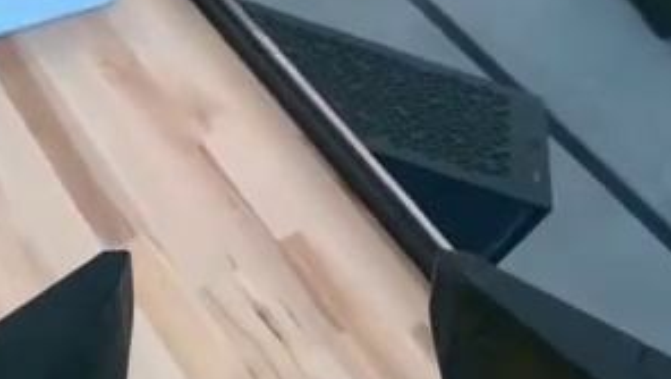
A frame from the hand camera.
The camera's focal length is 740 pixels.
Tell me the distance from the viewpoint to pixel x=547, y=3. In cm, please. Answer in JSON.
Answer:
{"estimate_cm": 275}
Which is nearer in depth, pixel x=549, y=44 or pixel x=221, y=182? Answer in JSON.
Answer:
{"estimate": "pixel x=221, y=182"}
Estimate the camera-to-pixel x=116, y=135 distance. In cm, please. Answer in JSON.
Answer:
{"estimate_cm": 63}
